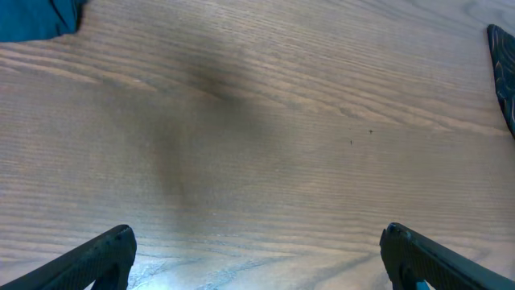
What is the forward (approach-axis) distance from the jaw tips to the fabric at [35, 19]? Answer: About 0.225 m.
How should I move — left/right, up/down — so the gripper aims at the fabric at [35, 19]? Answer: 0.231 m to the left, then 0.071 m up.
